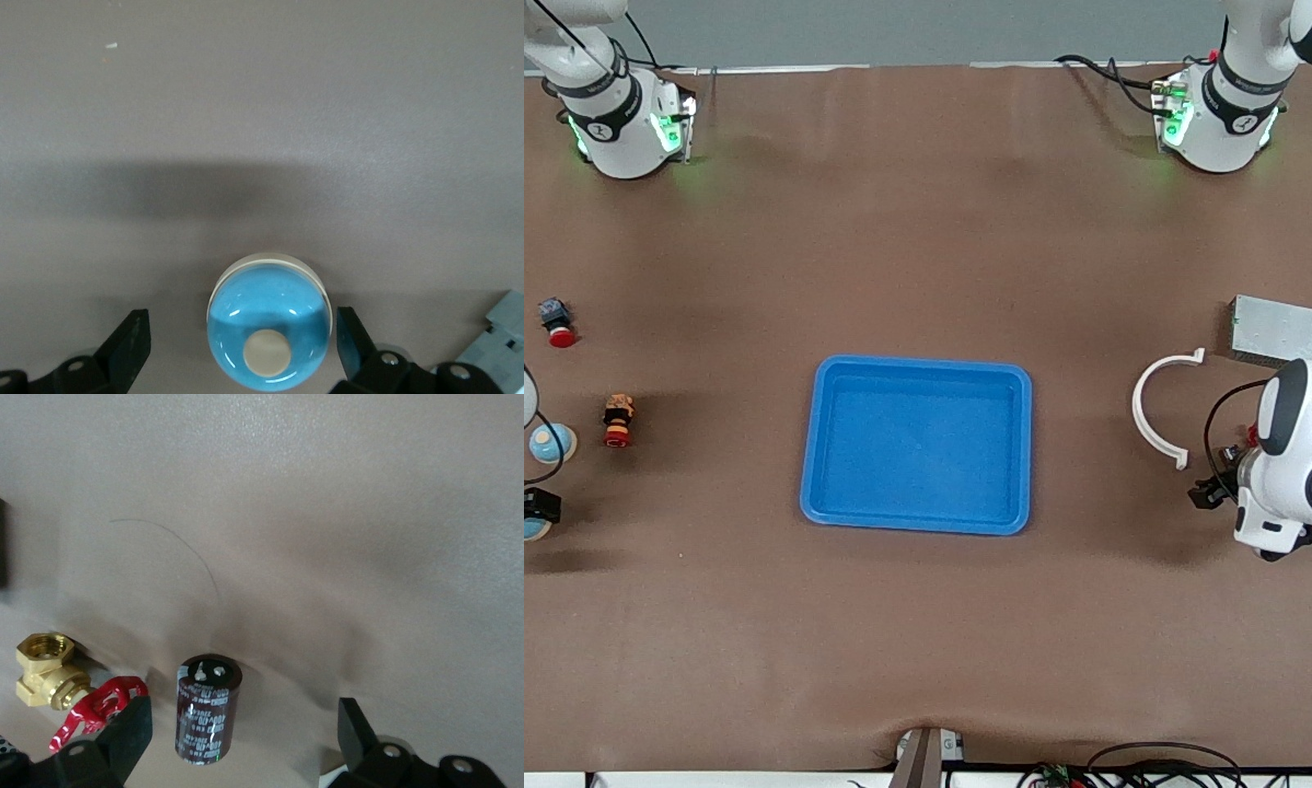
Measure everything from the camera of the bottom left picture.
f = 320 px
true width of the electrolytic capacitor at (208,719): 2.7 centimeters
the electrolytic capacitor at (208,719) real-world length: 5.3 centimeters
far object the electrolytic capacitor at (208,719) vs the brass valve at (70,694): the brass valve
